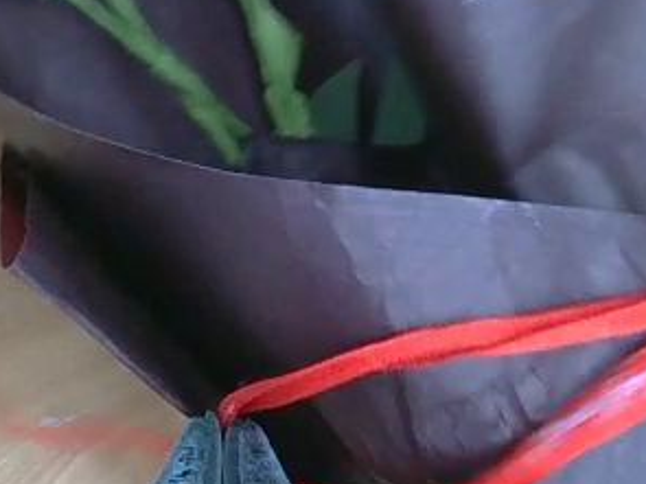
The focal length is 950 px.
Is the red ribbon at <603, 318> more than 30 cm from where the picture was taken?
No
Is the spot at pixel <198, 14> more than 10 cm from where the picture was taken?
Yes
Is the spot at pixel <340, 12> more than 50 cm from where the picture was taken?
No
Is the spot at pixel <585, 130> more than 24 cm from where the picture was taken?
No
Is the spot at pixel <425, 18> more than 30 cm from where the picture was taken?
No
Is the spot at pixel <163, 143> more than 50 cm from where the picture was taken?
No
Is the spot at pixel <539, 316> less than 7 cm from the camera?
No
